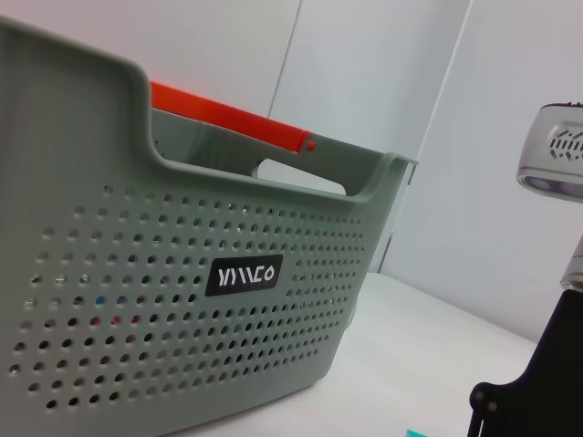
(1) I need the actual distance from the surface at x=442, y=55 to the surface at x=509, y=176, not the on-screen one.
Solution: 0.218m.
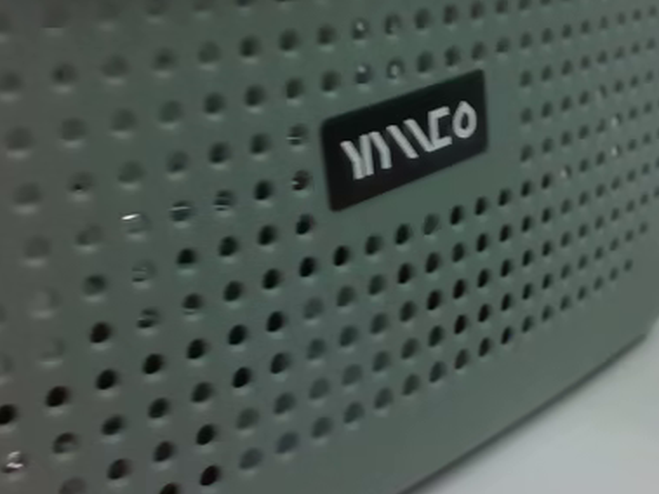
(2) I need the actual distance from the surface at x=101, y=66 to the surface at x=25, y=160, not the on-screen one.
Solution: 0.022m.
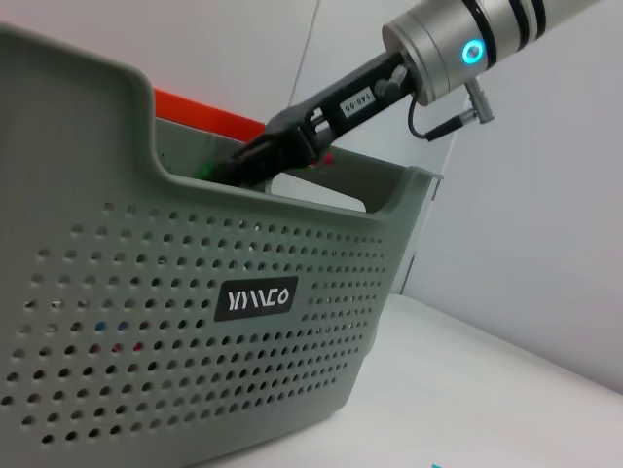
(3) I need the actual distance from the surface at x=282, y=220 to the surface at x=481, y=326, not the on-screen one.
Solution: 0.672m.
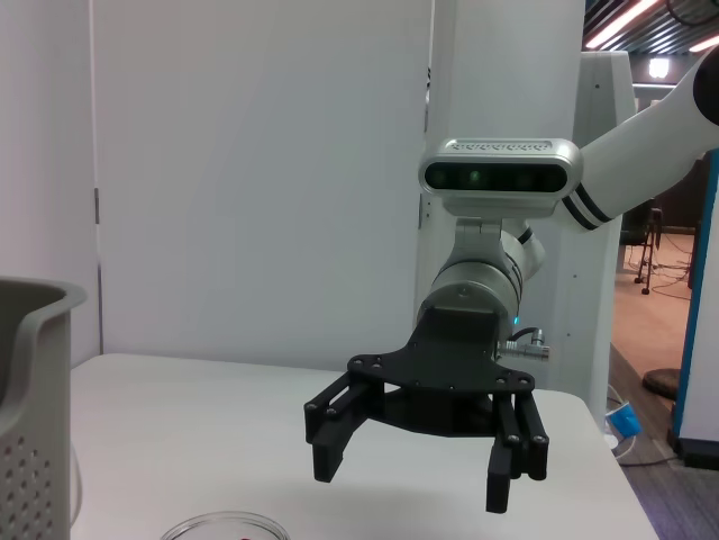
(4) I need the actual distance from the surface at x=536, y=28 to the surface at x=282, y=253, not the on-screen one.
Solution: 0.389m.
